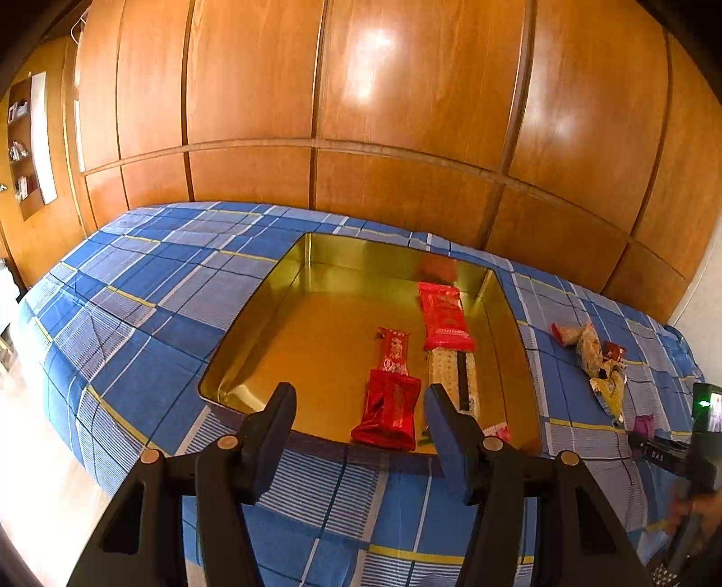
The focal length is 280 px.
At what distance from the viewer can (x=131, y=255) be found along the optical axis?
1.361 feet

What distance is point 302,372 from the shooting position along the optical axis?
267 mm

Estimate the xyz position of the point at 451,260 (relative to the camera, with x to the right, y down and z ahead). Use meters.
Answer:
(0.129, -0.075, 0.368)

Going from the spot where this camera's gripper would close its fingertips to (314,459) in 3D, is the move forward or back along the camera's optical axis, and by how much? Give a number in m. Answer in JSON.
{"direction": "forward", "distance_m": 0.071}

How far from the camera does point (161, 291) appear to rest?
342 mm

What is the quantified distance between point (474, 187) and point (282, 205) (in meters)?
0.431

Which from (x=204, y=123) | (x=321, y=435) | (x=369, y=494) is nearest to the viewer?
(x=369, y=494)

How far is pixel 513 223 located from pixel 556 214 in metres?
0.107

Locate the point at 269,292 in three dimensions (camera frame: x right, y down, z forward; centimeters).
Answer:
(-10.1, -2.4, 30.1)

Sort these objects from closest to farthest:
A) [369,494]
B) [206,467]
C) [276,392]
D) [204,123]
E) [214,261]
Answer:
1. [206,467]
2. [276,392]
3. [369,494]
4. [214,261]
5. [204,123]

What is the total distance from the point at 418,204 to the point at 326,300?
32.1 centimetres

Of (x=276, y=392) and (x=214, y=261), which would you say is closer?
(x=276, y=392)

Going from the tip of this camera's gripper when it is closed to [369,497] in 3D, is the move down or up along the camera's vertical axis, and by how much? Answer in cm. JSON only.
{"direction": "down", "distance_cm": 10.8}

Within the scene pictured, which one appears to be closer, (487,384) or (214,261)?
(487,384)

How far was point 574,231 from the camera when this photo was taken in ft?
1.501

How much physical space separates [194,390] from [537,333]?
0.445m

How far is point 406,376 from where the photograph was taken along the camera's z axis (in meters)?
0.256

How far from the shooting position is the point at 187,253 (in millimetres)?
421

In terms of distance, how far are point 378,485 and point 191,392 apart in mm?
196

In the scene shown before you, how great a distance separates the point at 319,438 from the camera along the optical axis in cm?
16.7

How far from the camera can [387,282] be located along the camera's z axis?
0.392 m

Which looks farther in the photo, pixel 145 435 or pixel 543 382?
pixel 543 382

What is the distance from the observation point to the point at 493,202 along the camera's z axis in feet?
1.591

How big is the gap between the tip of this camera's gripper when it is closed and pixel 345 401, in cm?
12.8

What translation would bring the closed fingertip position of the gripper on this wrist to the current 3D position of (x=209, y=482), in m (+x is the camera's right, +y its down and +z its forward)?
(-0.041, 0.011, -0.073)

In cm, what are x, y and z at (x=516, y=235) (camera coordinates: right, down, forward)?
(33.9, -17.0, 51.1)

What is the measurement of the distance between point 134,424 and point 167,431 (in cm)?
4.3
